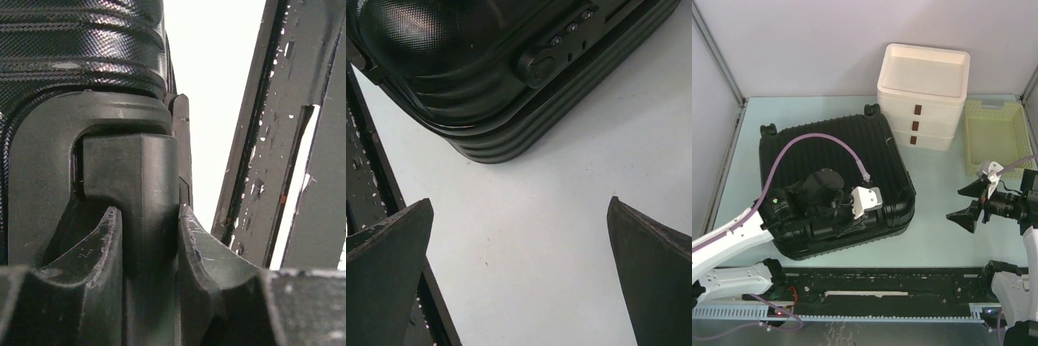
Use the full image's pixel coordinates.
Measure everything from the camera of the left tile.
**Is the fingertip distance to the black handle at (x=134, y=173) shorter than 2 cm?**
no

